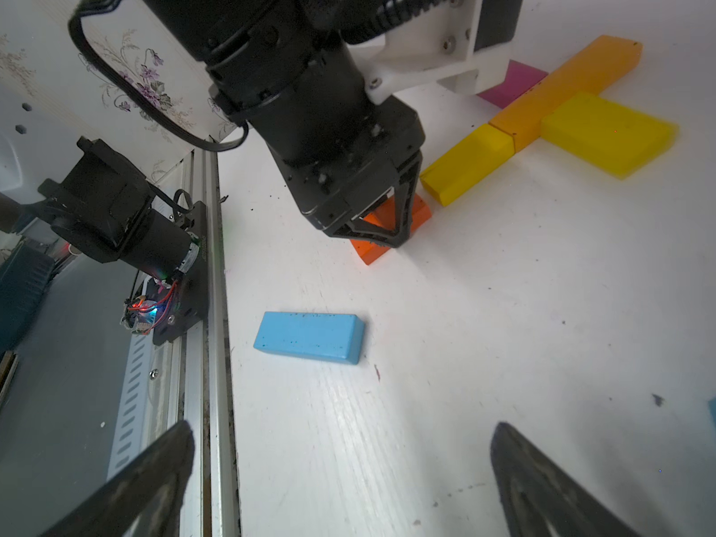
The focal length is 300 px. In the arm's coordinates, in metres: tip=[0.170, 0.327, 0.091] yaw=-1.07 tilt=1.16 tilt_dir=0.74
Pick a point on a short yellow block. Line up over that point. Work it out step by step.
Short yellow block: at (468, 162)
Where the gripper would land: (415, 464)
Offset right in the image ≈ 0.070 m
Offset up in the image ≈ 0.170 m
Image right, in the arm's axes = (cos(yaw), sin(yaw)) = (cos(-1.07), sin(-1.07)) = (0.480, -0.877)
Image up, in the arm's axes = (-sin(yaw), cos(yaw)) = (0.877, 0.480)
Move = offset right · image right + offset up · image up = 0.070 · (0.480, -0.877) + 0.170 · (0.877, 0.480) = (0.183, 0.020) m
New position = tip + move = (0.170, 0.327) + (0.183, 0.020) = (0.353, 0.347) m
Length of the move = √(0.183² + 0.020²) = 0.184 m
Lined up already (within 0.02 m)? 0.184 ≥ 0.02, so no
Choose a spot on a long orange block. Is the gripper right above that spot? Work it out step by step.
Long orange block: at (567, 89)
Where the gripper would land: (415, 464)
Offset right in the image ≈ 0.142 m
Offset up in the image ≈ 0.196 m
Image right, in the arm's axes = (cos(yaw), sin(yaw)) = (cos(-1.07), sin(-1.07)) = (0.480, -0.877)
Image up, in the arm's axes = (-sin(yaw), cos(yaw)) = (0.877, 0.480)
Move = offset right · image right + offset up · image up = 0.142 · (0.480, -0.877) + 0.196 · (0.877, 0.480) = (0.240, -0.030) m
New position = tip + move = (0.170, 0.327) + (0.240, -0.030) = (0.410, 0.297) m
Length of the move = √(0.240² + (-0.030)²) = 0.242 m
Lined up (within 0.02 m)? 0.242 ≥ 0.02, so no
